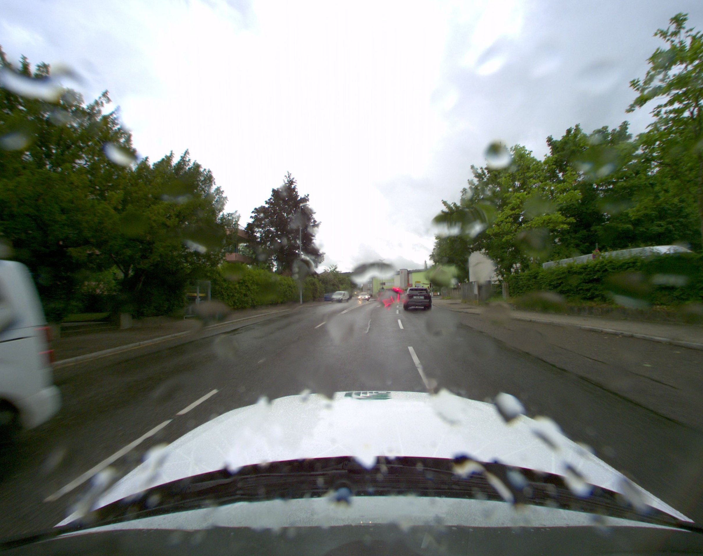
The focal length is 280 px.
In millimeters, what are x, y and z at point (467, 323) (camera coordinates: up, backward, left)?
(-1821, -11148, -4672)

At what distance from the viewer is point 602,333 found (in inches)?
306

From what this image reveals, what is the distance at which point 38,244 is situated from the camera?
761 centimetres

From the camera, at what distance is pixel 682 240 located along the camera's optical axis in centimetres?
1727

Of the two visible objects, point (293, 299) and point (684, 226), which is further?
point (293, 299)

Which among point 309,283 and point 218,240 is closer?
point 218,240

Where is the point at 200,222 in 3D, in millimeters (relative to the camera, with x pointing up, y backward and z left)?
(2046, -11009, 5692)

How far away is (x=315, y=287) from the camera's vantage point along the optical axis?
39599mm

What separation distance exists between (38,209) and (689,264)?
58.1ft

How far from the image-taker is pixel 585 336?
743 centimetres

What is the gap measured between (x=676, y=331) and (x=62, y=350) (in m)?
12.1

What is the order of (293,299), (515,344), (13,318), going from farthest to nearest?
(293,299) > (515,344) > (13,318)

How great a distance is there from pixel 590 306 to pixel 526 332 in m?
4.64

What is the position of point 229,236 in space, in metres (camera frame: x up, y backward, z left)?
(1.89, -13.64, 5.73)

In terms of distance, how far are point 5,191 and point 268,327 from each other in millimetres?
7570

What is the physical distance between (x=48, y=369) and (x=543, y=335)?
9.89 metres

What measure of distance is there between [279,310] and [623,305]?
19.3 metres

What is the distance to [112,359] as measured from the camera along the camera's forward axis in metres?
3.24

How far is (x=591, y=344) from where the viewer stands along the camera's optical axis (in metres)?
6.54

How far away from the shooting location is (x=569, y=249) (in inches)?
668

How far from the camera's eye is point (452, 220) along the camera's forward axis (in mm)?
25566

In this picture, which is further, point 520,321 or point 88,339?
point 520,321

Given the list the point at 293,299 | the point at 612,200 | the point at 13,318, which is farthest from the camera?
the point at 293,299
